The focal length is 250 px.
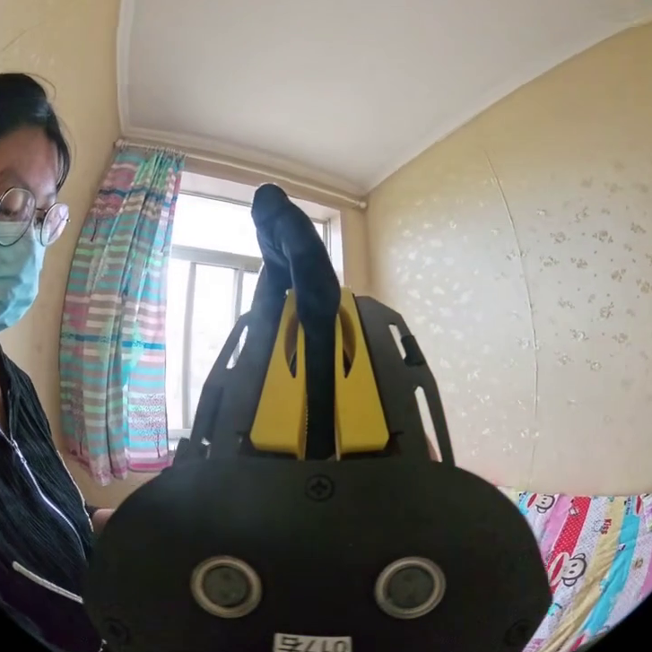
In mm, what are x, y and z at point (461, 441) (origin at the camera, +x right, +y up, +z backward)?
(963, -849, -1563)

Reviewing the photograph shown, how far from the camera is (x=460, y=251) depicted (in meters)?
1.606

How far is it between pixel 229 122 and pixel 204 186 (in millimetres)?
608

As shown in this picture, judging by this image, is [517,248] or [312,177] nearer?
[517,248]

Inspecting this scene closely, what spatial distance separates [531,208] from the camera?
1.129 meters

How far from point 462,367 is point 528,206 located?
1150 millimetres

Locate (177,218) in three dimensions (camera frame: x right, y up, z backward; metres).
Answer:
(-1.290, 0.895, -1.784)

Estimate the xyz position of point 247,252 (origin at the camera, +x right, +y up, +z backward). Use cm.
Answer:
(-70.9, 65.5, -212.1)

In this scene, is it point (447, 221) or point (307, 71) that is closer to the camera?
point (307, 71)

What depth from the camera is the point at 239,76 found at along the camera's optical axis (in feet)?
3.580

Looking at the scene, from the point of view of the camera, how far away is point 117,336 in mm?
1233

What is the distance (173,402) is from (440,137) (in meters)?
3.125

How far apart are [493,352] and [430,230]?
1.054 m

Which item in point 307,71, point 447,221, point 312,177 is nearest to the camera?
point 307,71

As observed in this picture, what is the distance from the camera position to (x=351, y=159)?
203.3cm

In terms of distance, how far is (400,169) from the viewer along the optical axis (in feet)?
6.769

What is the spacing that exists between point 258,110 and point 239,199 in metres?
0.854

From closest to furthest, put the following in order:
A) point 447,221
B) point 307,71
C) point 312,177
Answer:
point 307,71 < point 447,221 < point 312,177

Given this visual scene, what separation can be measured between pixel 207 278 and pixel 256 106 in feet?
4.750

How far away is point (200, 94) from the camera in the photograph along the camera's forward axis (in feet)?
3.828

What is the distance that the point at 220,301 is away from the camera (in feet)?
6.358

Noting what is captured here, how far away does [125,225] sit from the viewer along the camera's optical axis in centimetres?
122.8

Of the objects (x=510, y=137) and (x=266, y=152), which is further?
(x=266, y=152)
